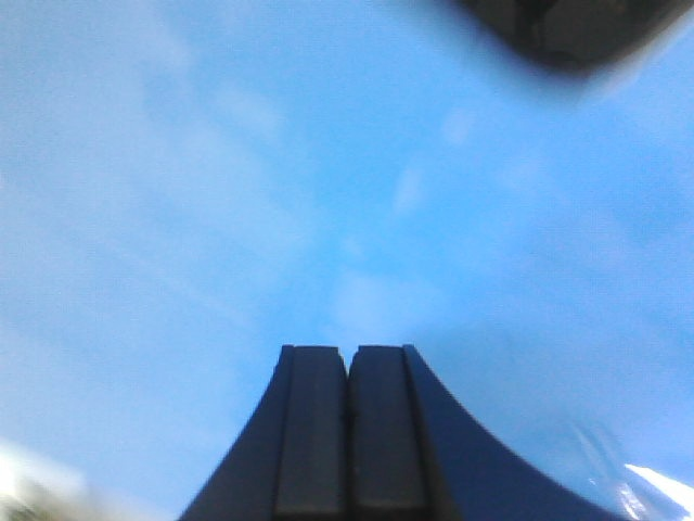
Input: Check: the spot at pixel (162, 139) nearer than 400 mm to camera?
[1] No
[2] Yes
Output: [2]
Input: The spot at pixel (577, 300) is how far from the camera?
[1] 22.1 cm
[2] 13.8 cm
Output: [1]
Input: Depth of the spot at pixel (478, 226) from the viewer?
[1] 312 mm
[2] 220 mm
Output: [2]
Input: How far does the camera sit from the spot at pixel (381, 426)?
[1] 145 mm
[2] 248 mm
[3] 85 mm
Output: [3]
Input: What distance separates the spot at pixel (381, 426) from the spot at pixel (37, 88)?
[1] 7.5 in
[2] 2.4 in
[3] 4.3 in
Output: [1]
